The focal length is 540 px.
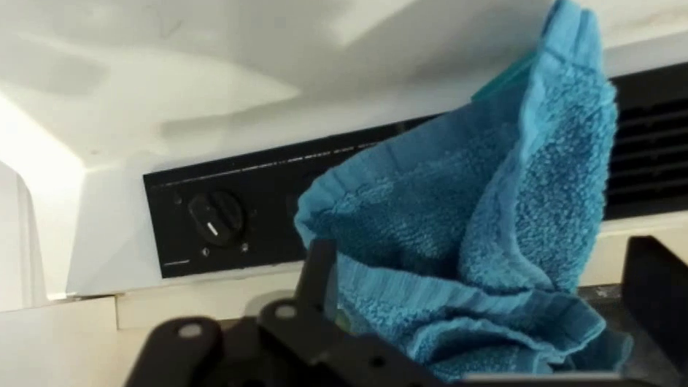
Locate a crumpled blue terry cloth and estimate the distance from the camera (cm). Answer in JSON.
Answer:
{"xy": [554, 171], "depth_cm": 17.4}

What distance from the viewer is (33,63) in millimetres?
208

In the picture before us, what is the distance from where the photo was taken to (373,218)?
0.21 meters

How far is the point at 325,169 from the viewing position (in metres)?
0.23

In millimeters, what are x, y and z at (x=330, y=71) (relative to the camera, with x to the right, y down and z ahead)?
(-5, -46, 202)

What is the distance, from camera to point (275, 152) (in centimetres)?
23.6

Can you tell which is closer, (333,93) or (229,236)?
(333,93)

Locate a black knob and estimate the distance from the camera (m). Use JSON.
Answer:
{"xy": [218, 217], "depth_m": 0.242}

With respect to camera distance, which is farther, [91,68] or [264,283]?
[264,283]

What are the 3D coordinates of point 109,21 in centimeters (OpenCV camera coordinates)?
(-7.8, -5.8, 18.5)

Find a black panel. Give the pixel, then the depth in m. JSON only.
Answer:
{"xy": [262, 197], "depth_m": 0.241}

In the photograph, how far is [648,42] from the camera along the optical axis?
17.6 cm

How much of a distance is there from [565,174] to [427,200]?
0.05m

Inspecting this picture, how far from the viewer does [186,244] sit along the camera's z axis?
0.26 meters

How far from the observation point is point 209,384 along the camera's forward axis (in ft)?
0.33

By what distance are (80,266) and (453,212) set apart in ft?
0.67

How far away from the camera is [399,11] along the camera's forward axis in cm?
17.4

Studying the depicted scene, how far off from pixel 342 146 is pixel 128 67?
0.283ft

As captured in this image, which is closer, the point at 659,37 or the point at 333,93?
the point at 659,37

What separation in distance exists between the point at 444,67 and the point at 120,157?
166mm
